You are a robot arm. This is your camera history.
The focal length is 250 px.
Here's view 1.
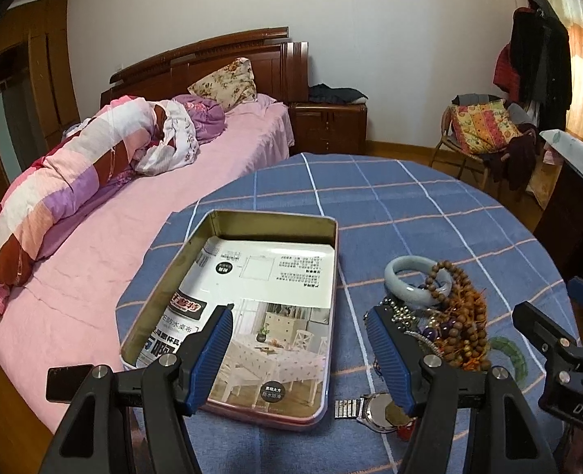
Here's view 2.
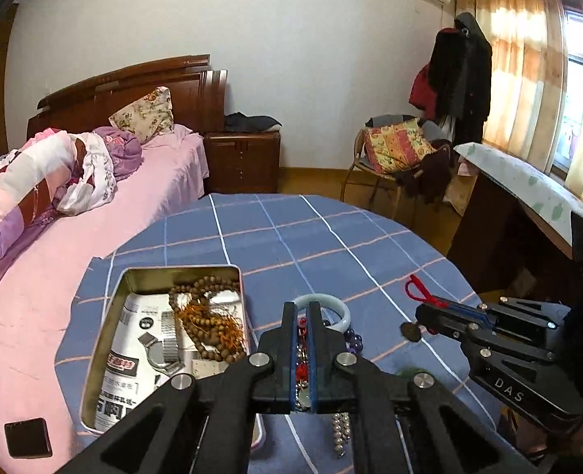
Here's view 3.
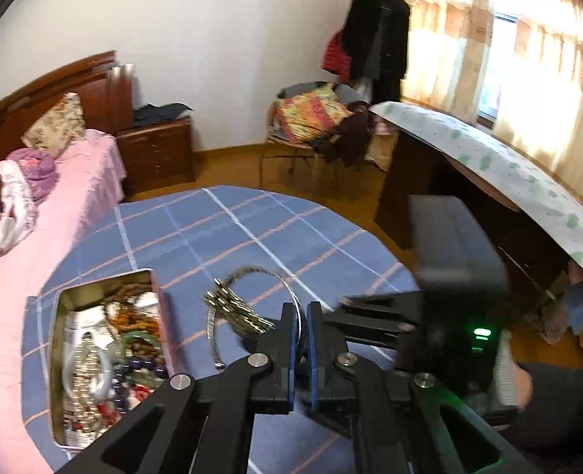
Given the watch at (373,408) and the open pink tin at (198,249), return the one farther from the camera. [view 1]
The open pink tin.
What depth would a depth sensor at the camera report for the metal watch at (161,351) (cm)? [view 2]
Approx. 21.4 cm.
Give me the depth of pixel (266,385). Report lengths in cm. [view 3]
Approx. 7.0 cm.
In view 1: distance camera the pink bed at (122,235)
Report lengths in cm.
Approx. 56.4 cm.
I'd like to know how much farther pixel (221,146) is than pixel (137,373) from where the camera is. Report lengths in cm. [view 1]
Approx. 95.0 cm.
